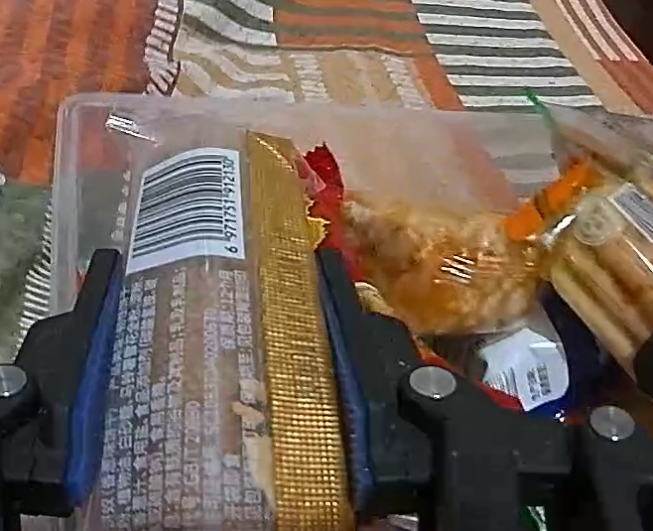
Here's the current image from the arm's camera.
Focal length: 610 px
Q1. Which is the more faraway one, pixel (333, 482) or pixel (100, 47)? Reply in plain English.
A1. pixel (100, 47)

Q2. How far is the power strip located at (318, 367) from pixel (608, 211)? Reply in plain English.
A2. This image doesn't seem to have a power strip in it.

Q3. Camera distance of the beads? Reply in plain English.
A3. I can't see the beads here.

